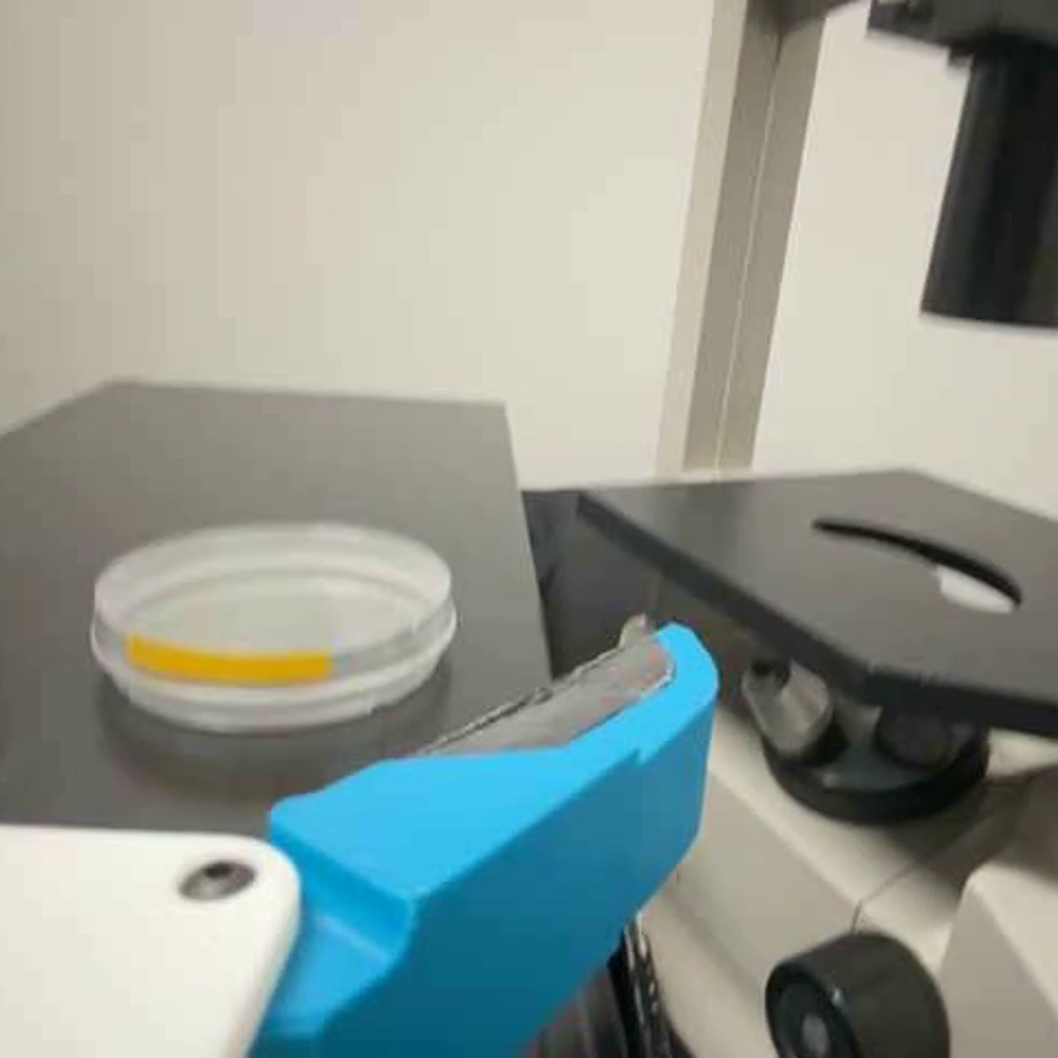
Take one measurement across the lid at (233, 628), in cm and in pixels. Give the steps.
Physical size ≈ 9.0 cm
Endpoints: (93, 633), (454, 621)
Size in the image = √((454 − 93)² + (633 − 621)²) = 361 px
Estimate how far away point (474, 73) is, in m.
0.940
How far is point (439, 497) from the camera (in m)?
0.424
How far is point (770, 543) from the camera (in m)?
0.320
